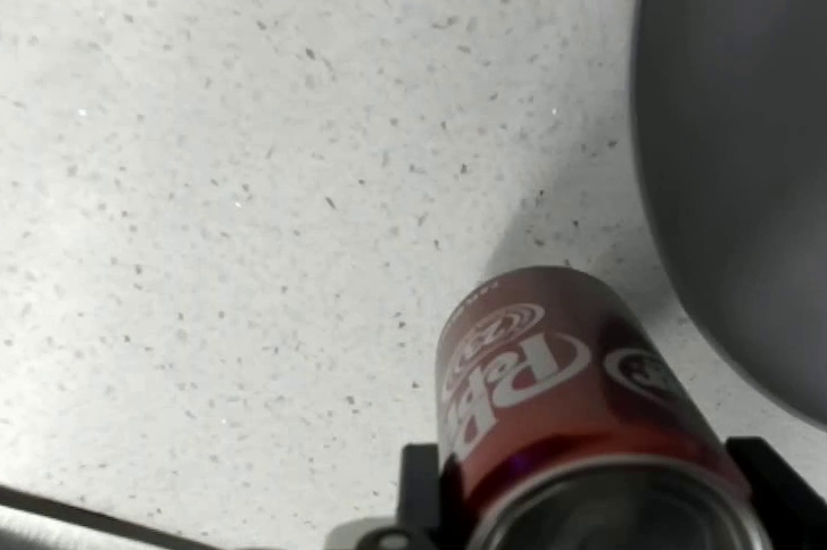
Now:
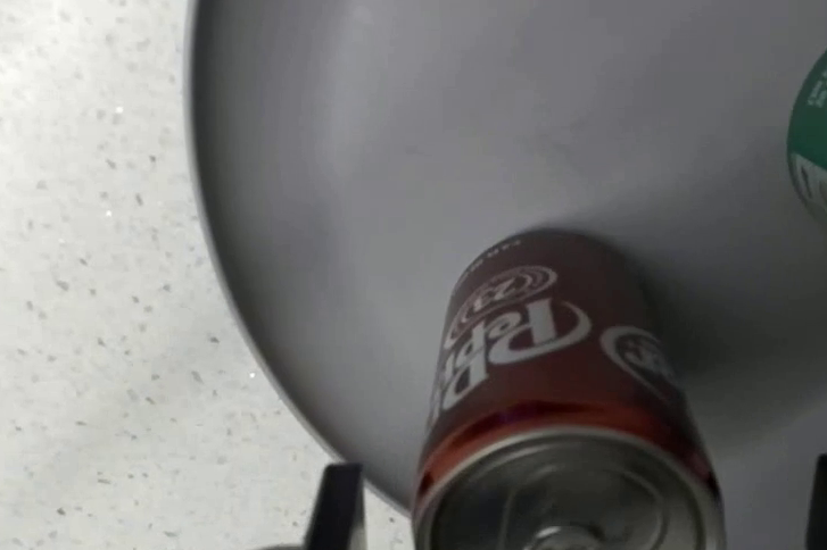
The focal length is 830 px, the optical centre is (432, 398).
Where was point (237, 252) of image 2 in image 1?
[688, 273]
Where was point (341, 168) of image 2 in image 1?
[757, 164]
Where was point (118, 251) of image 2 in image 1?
hidden
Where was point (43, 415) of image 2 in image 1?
hidden
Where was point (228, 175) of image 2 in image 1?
[669, 209]
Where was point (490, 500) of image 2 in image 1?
moved
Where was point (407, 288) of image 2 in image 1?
out of view
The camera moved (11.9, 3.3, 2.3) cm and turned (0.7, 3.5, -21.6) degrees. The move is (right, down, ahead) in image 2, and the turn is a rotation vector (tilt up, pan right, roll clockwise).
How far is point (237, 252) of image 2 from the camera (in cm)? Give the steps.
Match in image 1: (688, 273)
Lens distortion: small
Corrected for the turn = (688, 273) rotated by (-0.7, -3.5, 21.6) degrees = (660, 377)
Disparity in x = 660 - 237 = 423 px
Pixels from centre = 660 - 432 = 228 px
Depth = (focal length * move right - pixels from centre * move ahead) / disparity = (830 * 11.9 - 228 * 2.3) / 423 = (9877 - 524.4) / 423 = 9352.6 / 423 = 22.1 cm
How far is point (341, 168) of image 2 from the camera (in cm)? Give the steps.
Match in image 1: (757, 164)
Lens distortion: small
Corrected for the turn = (757, 164) rotated by (-0.7, -3.5, 21.6) degrees = (759, 303)
Disparity in x = 759 - 341 = 418 px
Pixels from centre = 759 - 432 = 327 px
Depth = (focal length * move right - pixels from centre * move ahead) / disparity = (830 * 11.9 - 327 * 2.3) / 418 = (9877 - 752.1) / 418 = 9124.9 / 418 = 21.8 cm
